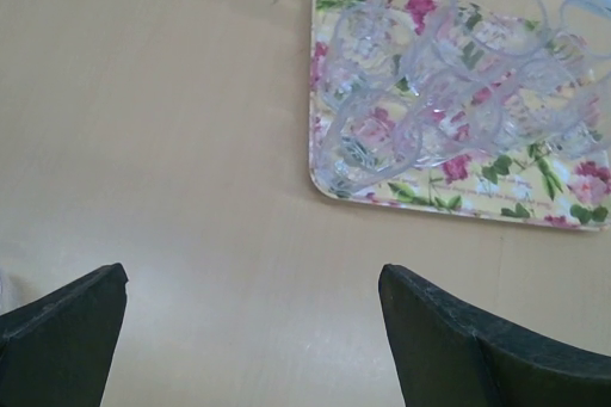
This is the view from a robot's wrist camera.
Question: Could you work out how far sideways the hand needs to shift to line up with the tray seen at (482, 187)?
Options: 19.4 centimeters to the left | 19.4 centimeters to the right
Answer: 19.4 centimeters to the right

Question: Along the direction of approach, how far does the tray seen at (482, 187) lie ahead of the tips?
Options: 11.0 centimeters | 36.8 centimeters | 20.1 centimeters
Answer: 20.1 centimeters

